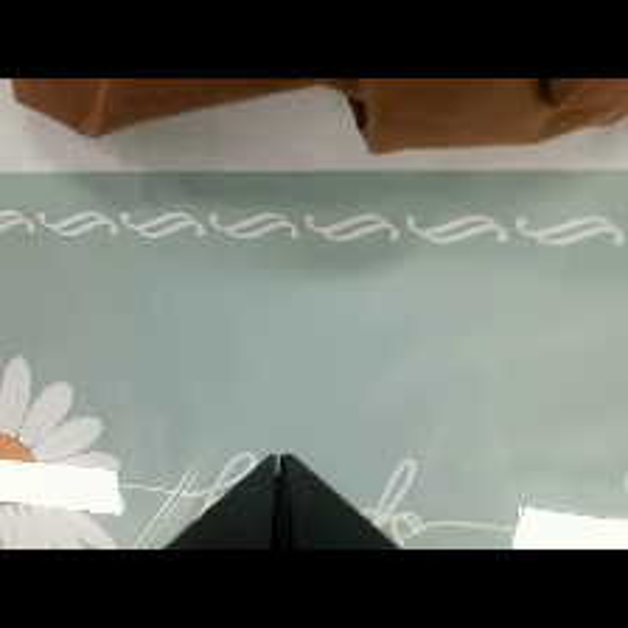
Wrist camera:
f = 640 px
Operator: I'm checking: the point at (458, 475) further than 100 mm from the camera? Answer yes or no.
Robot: Yes.
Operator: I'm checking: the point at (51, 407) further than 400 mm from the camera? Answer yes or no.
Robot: No.
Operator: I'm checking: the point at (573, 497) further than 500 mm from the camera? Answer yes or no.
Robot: No.
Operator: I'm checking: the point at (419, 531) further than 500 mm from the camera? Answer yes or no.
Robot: No.
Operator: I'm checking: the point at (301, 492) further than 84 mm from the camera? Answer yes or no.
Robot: Yes.
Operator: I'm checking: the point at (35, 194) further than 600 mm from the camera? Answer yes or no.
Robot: No.
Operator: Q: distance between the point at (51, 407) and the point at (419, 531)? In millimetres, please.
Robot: 174 mm.
